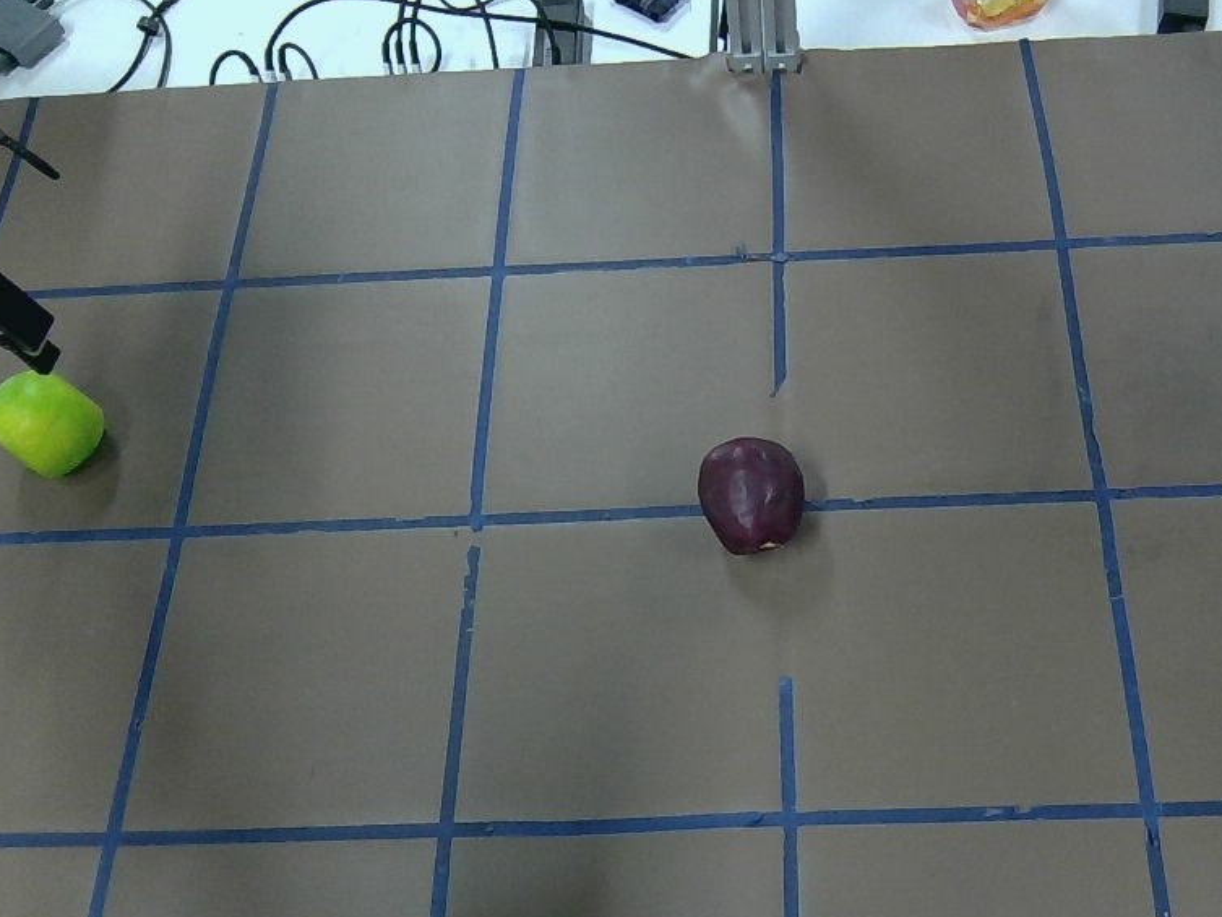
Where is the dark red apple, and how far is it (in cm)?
(750, 490), 81.6 cm
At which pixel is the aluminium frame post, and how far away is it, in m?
(761, 31), 1.023 m
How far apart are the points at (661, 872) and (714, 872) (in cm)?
3.7
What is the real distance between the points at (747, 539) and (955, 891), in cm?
28.1
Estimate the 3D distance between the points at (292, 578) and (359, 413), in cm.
15.1
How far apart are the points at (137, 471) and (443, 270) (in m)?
0.303
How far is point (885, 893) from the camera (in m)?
0.763
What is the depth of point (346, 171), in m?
1.049
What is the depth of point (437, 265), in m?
1.000
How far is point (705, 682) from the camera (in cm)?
83.0
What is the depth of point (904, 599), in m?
0.848
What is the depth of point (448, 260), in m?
1.000
